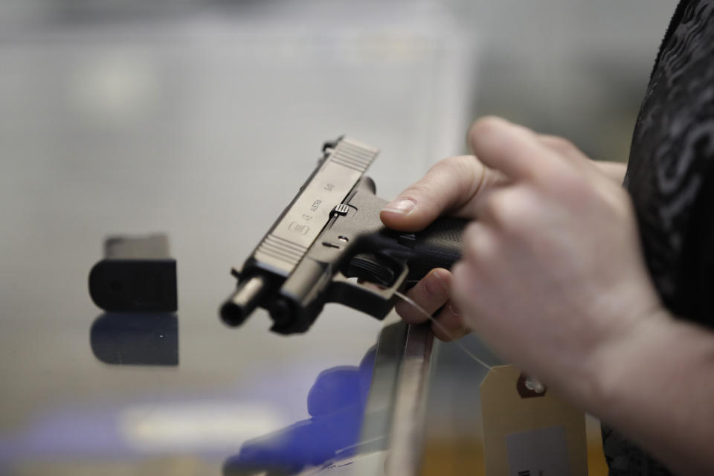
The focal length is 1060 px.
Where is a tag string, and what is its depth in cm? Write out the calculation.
Position in the image: (442, 329)
Opposite edges: (395, 291), (491, 370)
Span in the image = sqrt((491 - 395)^2 + (370 - 291)^2) = 124 px
True span ≈ 6.5 cm
Depth = focal length * true span / span in the image = 1060 * 6.5 / 124 = 55.6 cm
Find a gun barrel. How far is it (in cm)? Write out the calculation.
Position in the image: (243, 300)
Opposite edges: (225, 323), (262, 277)
Span in the image = sqrt((262 - 225)^2 + (323 - 277)^2) = 59 px
True span ≈ 2.7 cm
Depth = focal length * true span / span in the image = 1060 * 2.7 / 59 = 48.5 cm
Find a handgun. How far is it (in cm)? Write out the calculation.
Position in the image: (336, 248)
Opposite edges: (220, 308), (465, 221)
Span in the image = sqrt((465 - 220)^2 + (308 - 221)^2) = 260 px
True span ≈ 13.7 cm
Depth = focal length * true span / span in the image = 1060 * 13.7 / 260 = 55.9 cm
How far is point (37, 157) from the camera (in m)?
0.74
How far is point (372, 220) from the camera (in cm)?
58.0
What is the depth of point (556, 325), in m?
0.43
